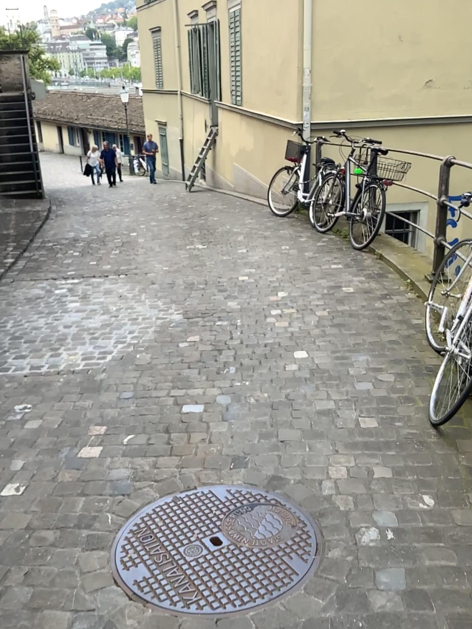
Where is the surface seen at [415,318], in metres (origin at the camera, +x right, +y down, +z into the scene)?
(1.21, 0.03, 4.39)

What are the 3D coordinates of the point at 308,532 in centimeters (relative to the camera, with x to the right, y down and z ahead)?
(25, 75, 226)

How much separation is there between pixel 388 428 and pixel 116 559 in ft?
4.50

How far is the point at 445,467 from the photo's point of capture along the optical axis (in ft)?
8.53

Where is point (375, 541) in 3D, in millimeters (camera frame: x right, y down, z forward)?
(469, 761, 2187)

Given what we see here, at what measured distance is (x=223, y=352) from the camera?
159 inches

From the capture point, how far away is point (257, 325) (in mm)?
4486

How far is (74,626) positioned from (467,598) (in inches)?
45.2

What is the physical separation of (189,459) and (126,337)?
1781mm

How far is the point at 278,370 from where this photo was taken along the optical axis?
369 centimetres

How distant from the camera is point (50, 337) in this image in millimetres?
4524

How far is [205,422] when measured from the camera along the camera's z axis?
3.13 metres

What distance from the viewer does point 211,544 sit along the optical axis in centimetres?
223

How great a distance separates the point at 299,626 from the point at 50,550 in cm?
91

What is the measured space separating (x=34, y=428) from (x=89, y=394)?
0.43 m

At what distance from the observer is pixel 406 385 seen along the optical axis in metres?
3.39

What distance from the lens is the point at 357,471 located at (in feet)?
8.59

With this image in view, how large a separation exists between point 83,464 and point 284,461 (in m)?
0.86
